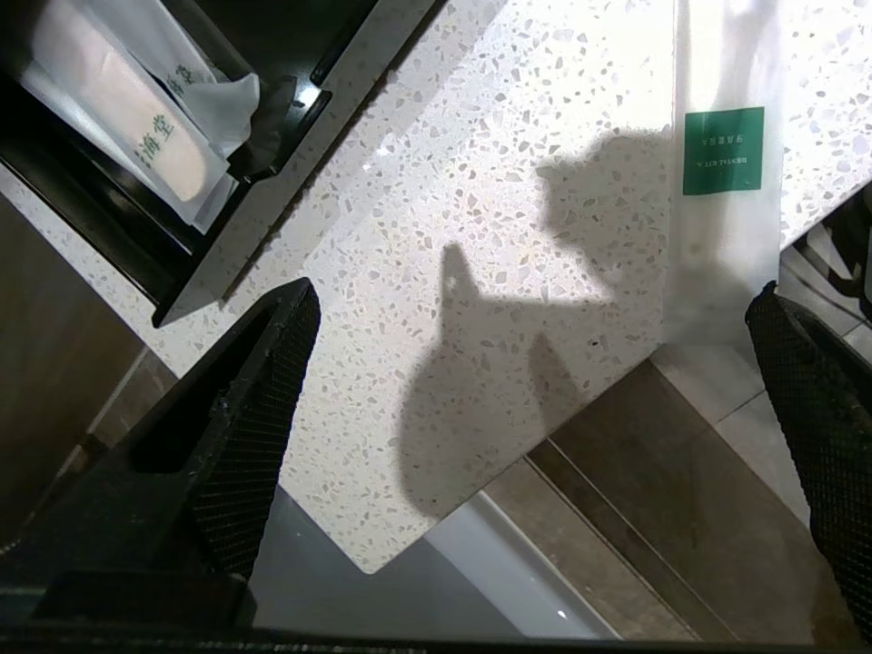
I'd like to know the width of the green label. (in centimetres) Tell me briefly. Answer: Something like 2.7 centimetres.
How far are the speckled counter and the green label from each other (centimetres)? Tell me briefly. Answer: Straight line: 10.2 centimetres.
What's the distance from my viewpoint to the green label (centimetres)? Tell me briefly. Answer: Estimated at 20.7 centimetres.
